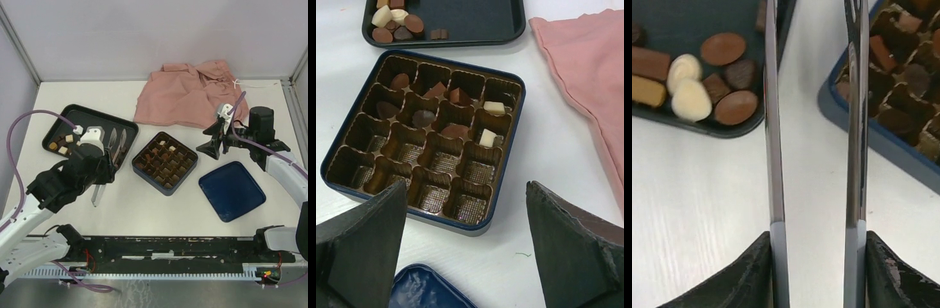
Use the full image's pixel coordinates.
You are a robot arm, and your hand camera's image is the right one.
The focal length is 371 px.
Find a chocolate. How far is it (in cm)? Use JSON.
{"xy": [682, 72], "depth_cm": 30.2}
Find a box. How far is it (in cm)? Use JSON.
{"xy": [918, 167], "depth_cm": 32.1}
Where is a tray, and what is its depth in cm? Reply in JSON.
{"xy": [677, 12], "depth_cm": 31.5}
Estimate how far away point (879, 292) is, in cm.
9.9
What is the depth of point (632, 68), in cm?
29.3
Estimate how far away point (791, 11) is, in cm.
31.2
